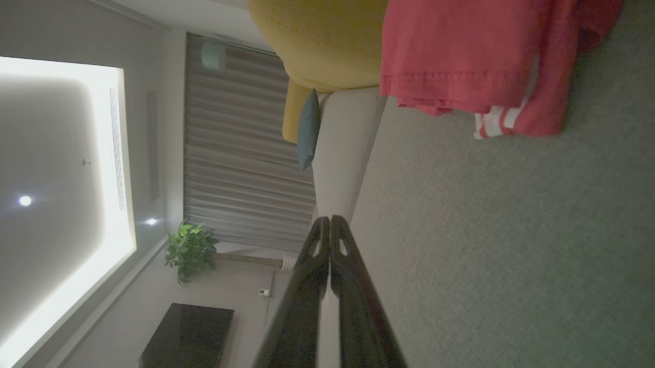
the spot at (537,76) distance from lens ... 4.8 in.
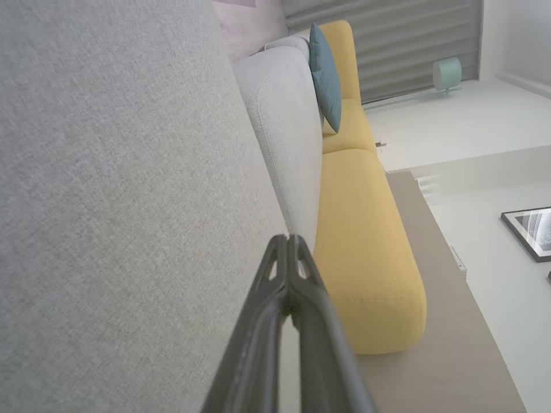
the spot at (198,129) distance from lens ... 10.3 in.
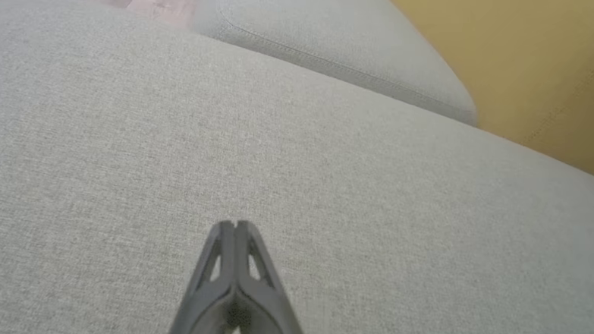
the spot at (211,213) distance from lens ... 8.6 in.
